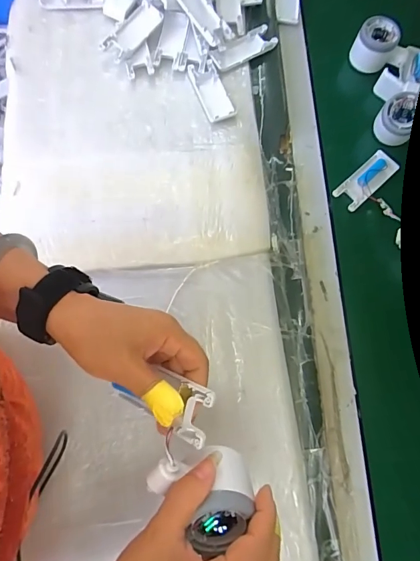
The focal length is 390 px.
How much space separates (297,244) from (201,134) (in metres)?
0.209

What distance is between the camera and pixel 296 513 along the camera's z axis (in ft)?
1.402

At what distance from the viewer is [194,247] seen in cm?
50.9

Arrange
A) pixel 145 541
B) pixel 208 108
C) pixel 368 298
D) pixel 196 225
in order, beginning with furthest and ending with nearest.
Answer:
pixel 368 298, pixel 208 108, pixel 196 225, pixel 145 541

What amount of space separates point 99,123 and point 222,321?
0.331 metres

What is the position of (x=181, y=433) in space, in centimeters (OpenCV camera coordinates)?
(-2.1, 11.2, 28.5)

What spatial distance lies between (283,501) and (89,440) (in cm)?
22.8

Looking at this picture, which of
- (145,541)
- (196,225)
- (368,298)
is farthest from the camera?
(368,298)

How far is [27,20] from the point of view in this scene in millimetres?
593

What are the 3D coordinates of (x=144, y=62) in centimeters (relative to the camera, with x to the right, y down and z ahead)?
(-9.9, -32.7, 58.3)

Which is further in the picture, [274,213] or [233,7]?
[233,7]

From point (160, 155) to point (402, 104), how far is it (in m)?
0.348

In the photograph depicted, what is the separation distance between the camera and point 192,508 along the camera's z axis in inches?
10.11

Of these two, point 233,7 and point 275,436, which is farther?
point 233,7

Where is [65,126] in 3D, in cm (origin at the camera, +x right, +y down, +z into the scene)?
(-20.5, -21.8, 55.0)

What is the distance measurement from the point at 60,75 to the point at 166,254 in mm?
327

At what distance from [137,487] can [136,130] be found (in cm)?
46.1

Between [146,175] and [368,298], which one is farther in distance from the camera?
[368,298]

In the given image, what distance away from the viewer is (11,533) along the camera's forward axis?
0.295 m

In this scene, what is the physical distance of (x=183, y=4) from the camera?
23.27 inches

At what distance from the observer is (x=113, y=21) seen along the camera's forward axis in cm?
60.3

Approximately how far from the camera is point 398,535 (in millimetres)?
746

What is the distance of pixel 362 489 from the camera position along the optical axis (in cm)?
44.6
